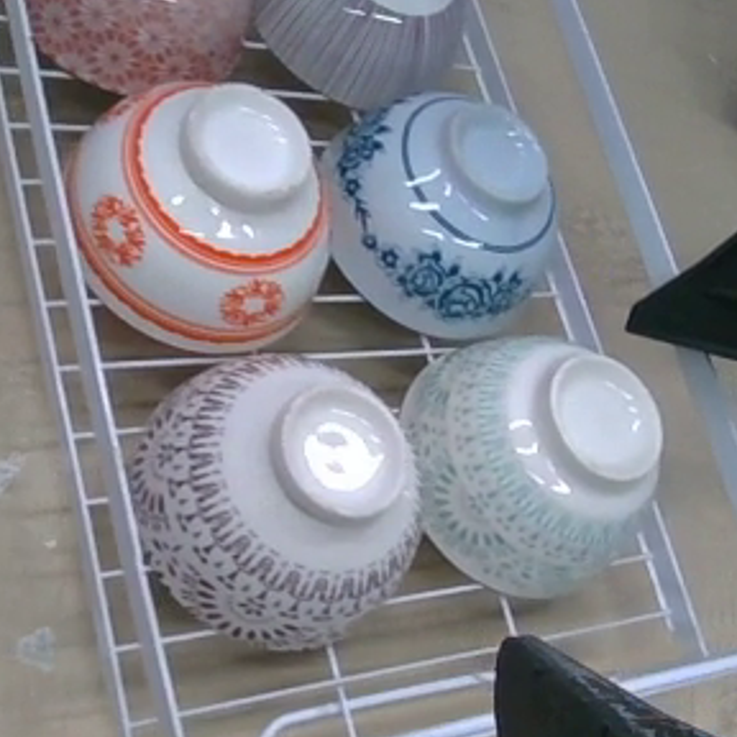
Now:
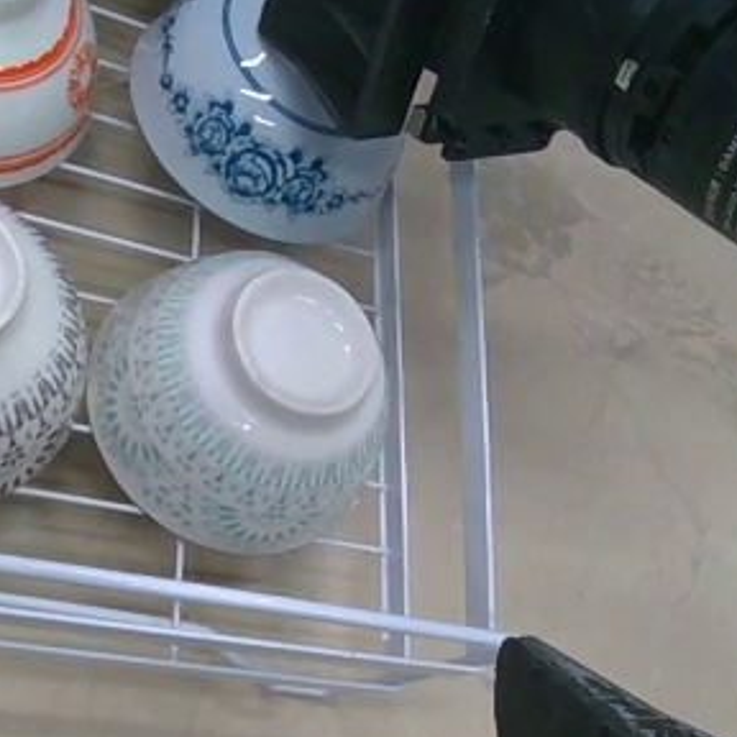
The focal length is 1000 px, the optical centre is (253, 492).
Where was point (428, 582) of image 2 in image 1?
hidden
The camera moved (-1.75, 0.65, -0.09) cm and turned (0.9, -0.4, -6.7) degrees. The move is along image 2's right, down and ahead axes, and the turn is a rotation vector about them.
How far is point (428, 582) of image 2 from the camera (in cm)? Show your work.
Same point in image 1: hidden, so can't triangulate
Depth ≈ 45.1 cm
